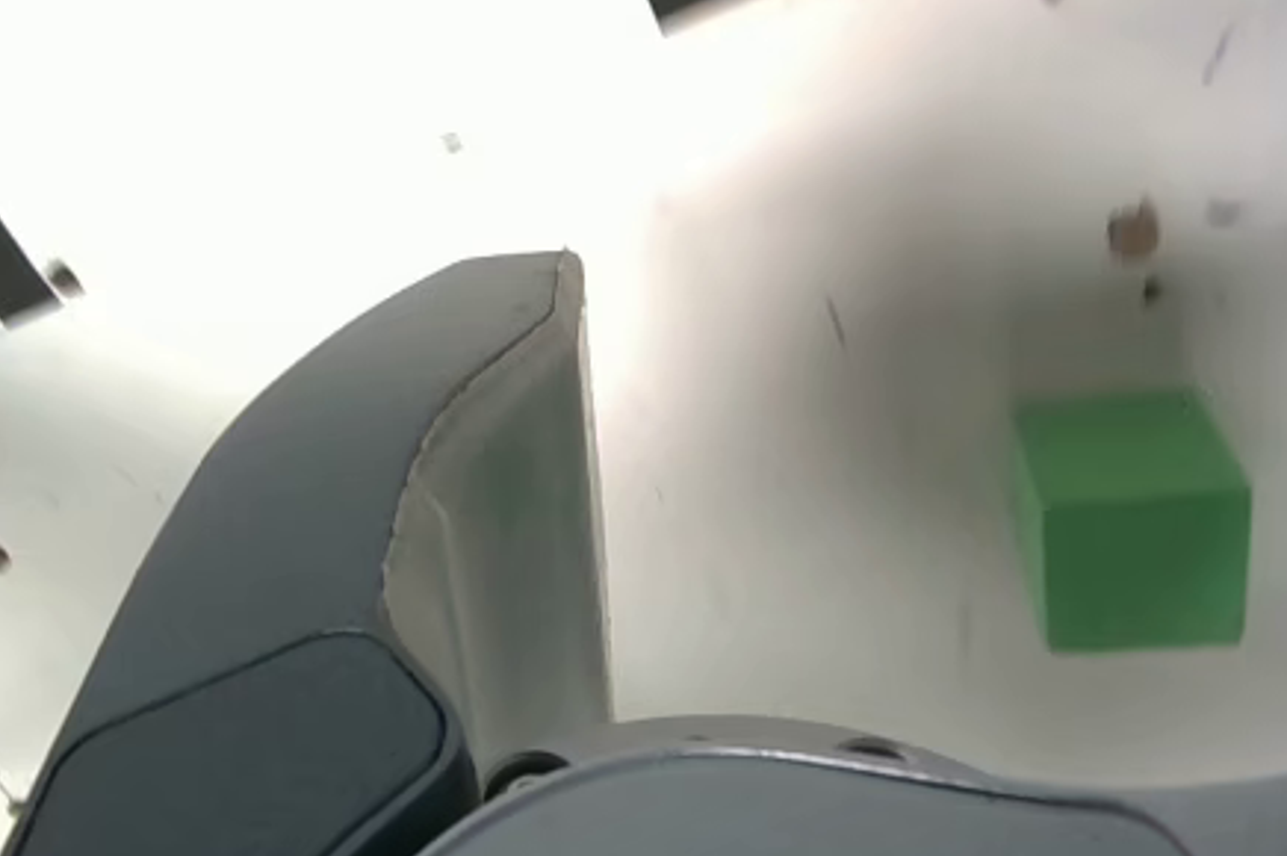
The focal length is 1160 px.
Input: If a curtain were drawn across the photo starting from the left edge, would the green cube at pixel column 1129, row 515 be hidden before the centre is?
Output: no
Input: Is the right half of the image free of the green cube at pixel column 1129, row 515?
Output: no
